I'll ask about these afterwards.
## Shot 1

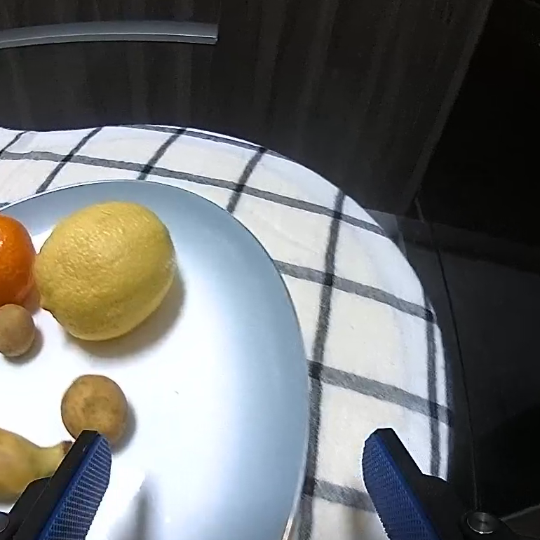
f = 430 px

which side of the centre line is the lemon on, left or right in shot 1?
Left.
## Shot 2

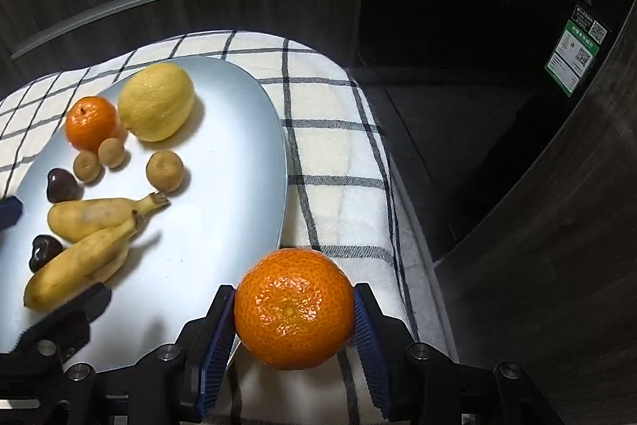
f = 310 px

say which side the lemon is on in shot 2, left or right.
Left.
